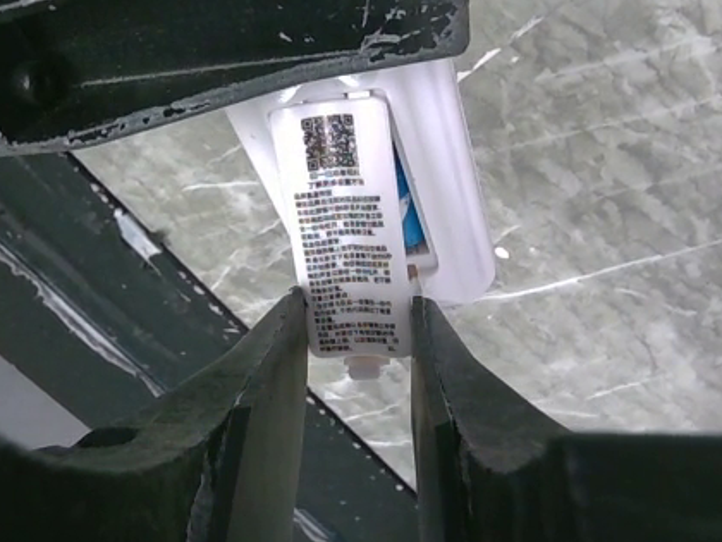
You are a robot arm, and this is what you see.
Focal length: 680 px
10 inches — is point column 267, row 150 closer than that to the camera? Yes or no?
Yes
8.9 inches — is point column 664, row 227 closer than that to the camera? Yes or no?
No
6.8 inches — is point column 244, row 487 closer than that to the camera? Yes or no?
Yes
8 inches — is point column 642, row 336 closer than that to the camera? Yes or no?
No
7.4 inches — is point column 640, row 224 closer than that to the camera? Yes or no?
No
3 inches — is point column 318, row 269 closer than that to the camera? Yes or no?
No
